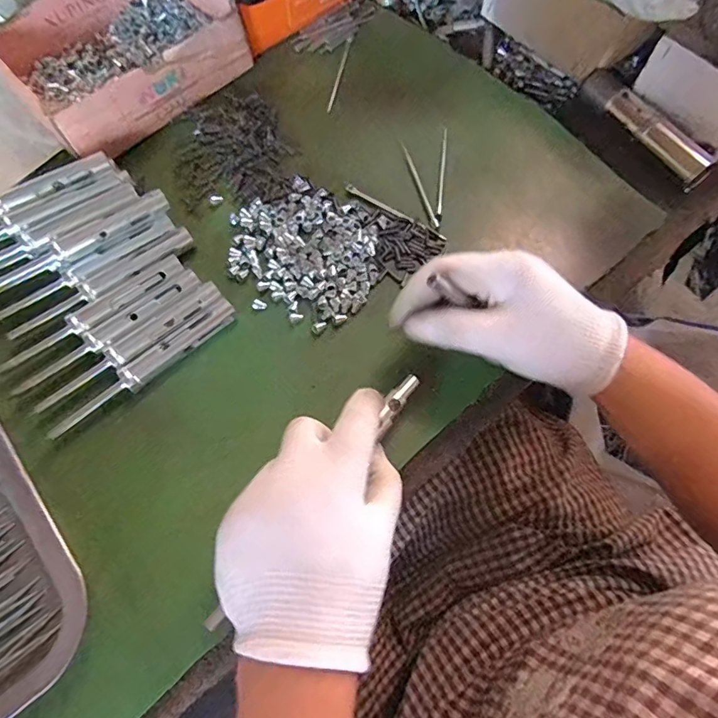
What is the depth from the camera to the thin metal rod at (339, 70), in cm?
43.1
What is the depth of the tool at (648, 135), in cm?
38.8
